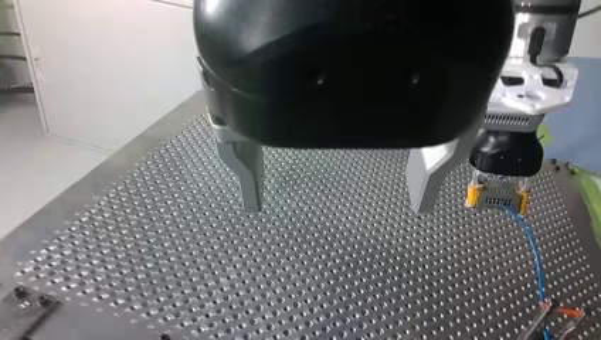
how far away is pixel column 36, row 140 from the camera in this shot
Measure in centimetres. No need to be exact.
Close to 196 centimetres.
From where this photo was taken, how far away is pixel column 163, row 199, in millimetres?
Depth: 640 millimetres.
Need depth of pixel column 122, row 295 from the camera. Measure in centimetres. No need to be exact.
Maybe 49 centimetres.
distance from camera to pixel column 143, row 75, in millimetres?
Maybe 1665 millimetres.
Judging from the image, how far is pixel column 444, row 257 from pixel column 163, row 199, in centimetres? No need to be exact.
Straight line: 42 centimetres.
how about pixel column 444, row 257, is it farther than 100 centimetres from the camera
No.
